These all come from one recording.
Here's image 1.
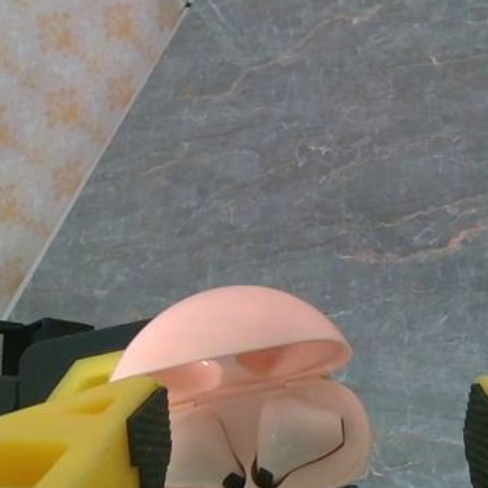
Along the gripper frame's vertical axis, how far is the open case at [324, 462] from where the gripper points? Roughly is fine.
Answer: 23 mm down
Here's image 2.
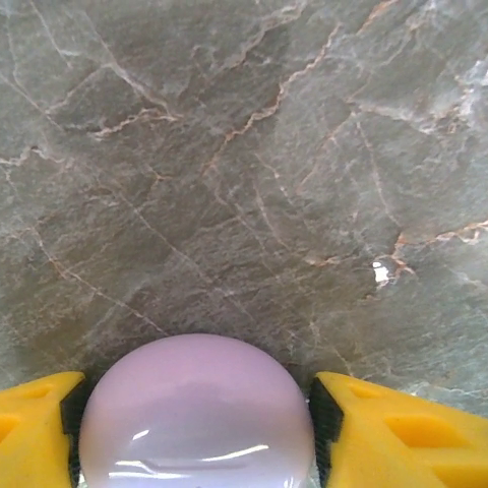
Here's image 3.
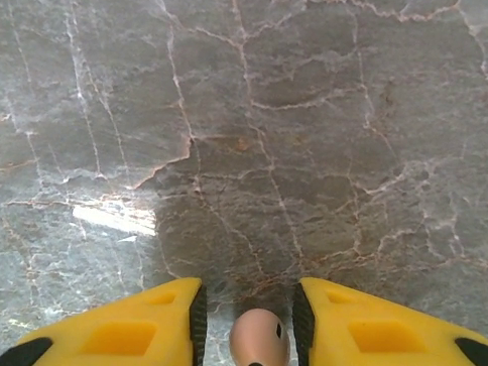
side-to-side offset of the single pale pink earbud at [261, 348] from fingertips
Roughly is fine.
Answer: 2 mm to the right
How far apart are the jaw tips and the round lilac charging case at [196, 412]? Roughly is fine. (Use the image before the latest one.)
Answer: 19 mm
